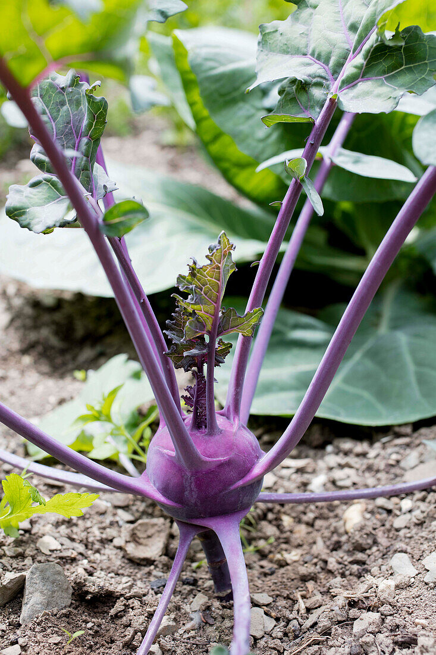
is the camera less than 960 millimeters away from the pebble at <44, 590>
Yes.
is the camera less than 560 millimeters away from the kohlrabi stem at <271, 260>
Yes.
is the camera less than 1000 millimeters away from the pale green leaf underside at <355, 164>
Yes.
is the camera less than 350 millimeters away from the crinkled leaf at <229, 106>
No.
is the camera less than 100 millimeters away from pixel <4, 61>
No.
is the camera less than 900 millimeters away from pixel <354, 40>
Yes.
